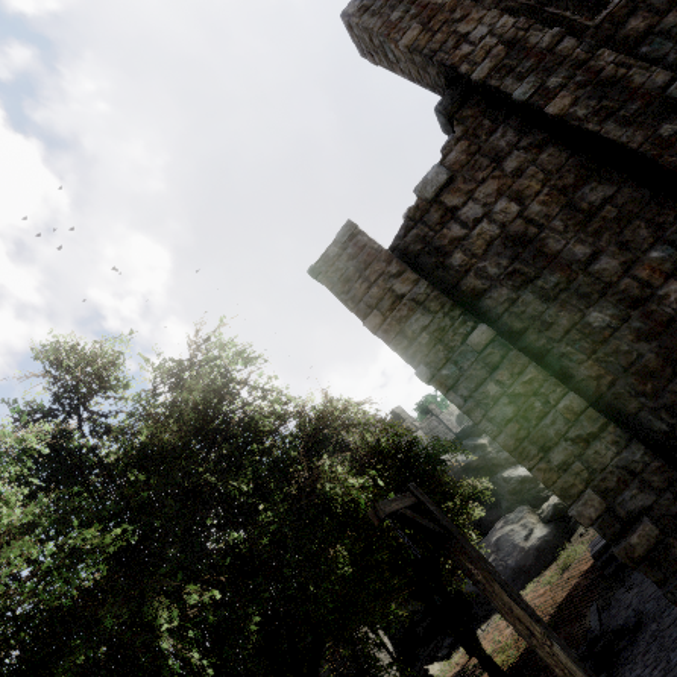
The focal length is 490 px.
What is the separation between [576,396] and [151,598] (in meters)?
6.90

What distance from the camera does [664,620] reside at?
11763 millimetres

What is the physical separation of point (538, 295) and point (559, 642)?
4.87 m

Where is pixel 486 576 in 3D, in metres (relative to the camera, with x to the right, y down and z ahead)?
(1.95, 3.15, 6.58)

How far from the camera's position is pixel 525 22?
8.87m

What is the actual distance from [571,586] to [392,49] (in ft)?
72.8

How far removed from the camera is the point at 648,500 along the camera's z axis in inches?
263

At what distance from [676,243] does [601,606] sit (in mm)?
14666

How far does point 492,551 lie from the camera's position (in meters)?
32.7

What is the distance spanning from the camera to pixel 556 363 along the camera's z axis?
25.4ft

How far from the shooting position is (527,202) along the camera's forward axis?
845cm

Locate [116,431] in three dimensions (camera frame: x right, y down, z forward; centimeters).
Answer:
(-541, 226, 1157)

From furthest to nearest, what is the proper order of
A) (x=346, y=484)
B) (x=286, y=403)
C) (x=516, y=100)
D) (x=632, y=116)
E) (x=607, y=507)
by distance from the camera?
(x=286, y=403) > (x=346, y=484) > (x=516, y=100) > (x=632, y=116) > (x=607, y=507)

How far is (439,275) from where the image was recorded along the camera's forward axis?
8.83 m

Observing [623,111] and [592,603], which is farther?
[592,603]

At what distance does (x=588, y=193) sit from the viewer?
26.5 ft

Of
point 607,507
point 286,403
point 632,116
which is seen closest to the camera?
point 607,507

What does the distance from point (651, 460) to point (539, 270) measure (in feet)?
10.5

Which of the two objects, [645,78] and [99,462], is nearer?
[645,78]

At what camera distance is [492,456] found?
124ft

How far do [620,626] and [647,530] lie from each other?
9090 mm

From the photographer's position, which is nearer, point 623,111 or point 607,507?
point 607,507

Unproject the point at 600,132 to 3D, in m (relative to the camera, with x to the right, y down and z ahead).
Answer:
(4.14, -3.27, 7.87)
